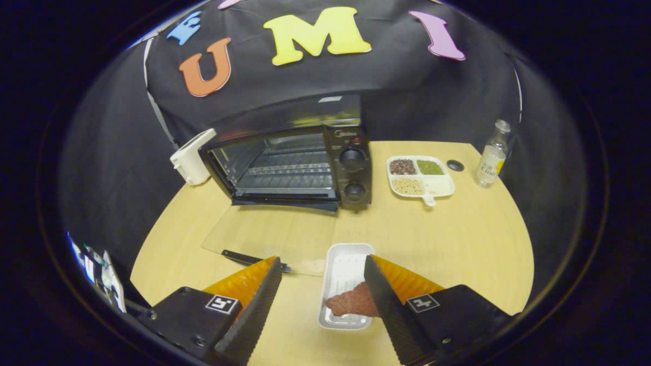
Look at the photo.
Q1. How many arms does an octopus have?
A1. An octopus has eight arms.

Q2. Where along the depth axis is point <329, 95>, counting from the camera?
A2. 556 millimetres

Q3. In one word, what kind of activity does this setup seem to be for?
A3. Cooking

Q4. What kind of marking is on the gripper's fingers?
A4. Black and white square markers

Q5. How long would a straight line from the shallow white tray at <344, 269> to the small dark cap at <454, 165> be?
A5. 443 millimetres

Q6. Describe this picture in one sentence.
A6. A two-jawed gripper reaches over a wooden table holding a small oven, white trays with food, a knife and a clear bottle, with colourful letters on a dark cloth behind.

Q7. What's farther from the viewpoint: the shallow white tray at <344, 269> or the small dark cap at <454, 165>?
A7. the small dark cap

